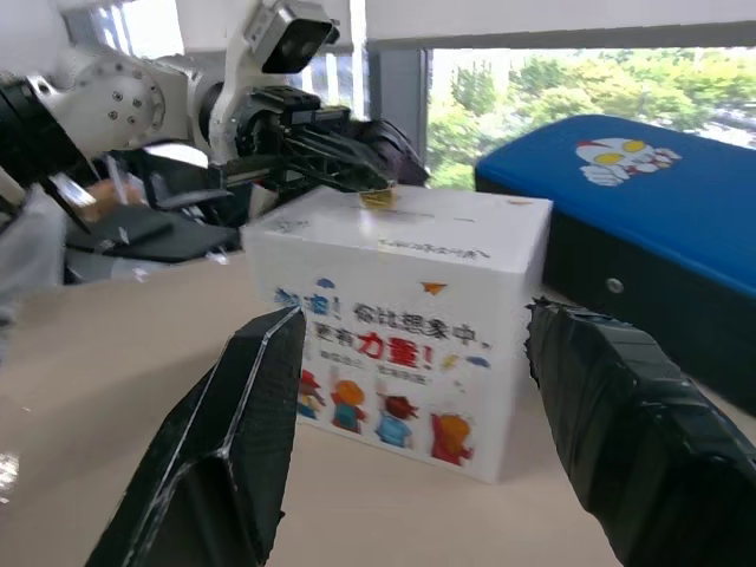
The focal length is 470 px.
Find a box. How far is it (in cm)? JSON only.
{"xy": [414, 289], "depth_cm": 24.8}
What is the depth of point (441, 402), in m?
0.268
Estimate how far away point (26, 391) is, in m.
0.380
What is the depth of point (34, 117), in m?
0.285
